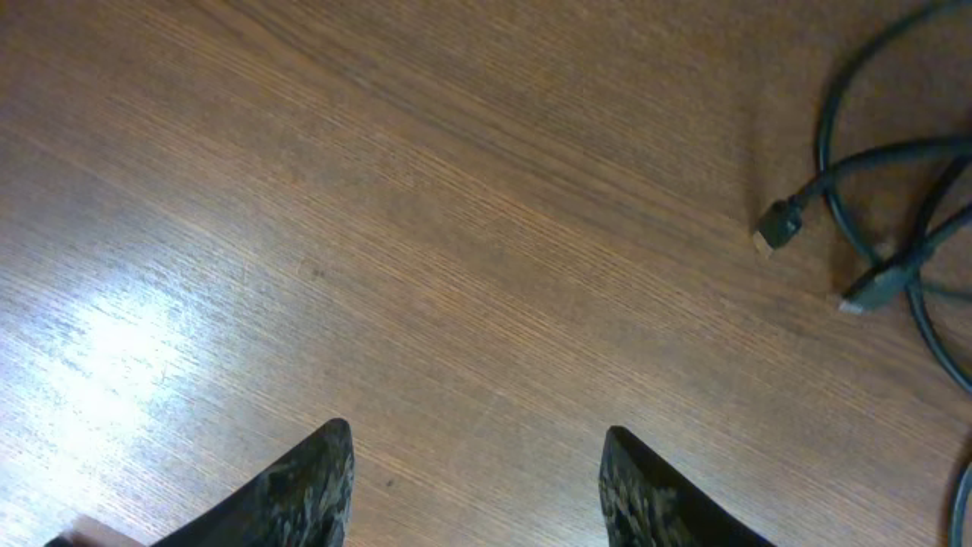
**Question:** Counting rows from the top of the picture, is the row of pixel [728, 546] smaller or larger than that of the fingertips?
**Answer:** The row number is larger for pixel [728, 546].

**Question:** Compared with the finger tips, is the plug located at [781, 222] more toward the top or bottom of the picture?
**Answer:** The plug located at [781, 222] is closer to the top edge than the finger tips.

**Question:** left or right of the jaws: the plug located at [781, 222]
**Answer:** Right, judging by the image.

